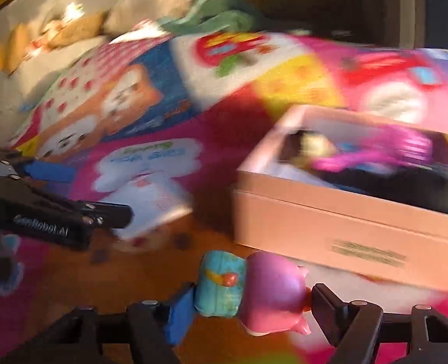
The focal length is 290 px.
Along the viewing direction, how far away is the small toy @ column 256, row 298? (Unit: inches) approximately 4.4 inches
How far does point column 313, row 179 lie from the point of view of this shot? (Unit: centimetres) approximately 22.6 centimetres
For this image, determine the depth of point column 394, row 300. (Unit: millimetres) approximately 171 millimetres
